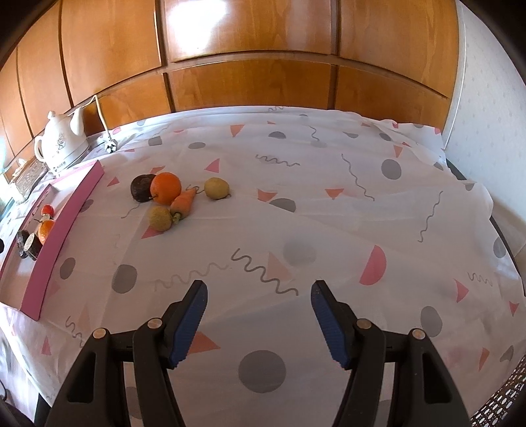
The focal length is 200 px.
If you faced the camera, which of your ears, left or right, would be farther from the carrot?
Left

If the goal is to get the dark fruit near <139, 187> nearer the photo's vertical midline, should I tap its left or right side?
Left

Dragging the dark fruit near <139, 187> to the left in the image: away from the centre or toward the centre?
Away from the centre

